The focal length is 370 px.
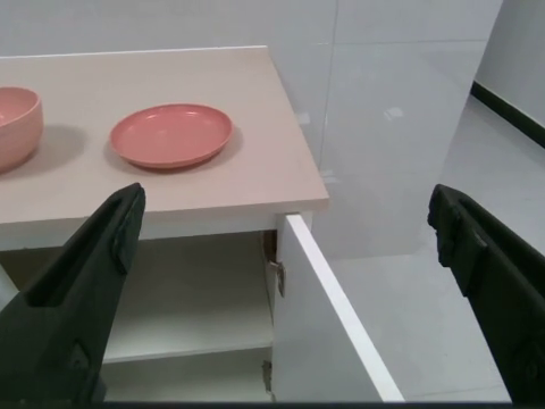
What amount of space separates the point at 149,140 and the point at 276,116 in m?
0.194

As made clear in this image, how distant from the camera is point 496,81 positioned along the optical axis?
1.987 m

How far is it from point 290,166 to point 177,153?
15.3cm

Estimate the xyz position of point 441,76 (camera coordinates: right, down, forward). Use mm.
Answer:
(441, -334, 983)

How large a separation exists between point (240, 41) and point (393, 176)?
2.109 ft

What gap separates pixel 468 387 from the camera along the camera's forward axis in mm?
1011

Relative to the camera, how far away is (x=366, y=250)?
1391mm

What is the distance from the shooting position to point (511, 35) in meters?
1.842

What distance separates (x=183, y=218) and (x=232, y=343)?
1.137ft

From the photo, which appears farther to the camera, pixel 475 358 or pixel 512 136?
pixel 512 136

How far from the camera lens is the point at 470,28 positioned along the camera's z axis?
35.76 inches

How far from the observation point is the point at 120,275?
0.104m

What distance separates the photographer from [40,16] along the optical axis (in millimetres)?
779

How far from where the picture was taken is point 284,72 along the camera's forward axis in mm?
924

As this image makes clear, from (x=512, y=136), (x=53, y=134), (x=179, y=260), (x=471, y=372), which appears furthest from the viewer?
(x=512, y=136)

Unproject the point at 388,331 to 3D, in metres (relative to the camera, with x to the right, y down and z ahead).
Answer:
(0.348, 0.381, 1.121)

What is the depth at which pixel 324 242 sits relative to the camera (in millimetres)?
1359

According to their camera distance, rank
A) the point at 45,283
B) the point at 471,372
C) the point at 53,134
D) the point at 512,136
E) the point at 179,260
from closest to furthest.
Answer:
1. the point at 45,283
2. the point at 53,134
3. the point at 179,260
4. the point at 471,372
5. the point at 512,136

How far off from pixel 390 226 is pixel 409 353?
0.431 meters

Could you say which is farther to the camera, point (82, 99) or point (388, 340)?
point (388, 340)

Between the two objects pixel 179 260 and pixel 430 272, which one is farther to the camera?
pixel 430 272

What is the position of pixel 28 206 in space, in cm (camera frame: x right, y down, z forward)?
(-27.7, 0.2, 41.4)

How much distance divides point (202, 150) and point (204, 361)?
62.2 centimetres
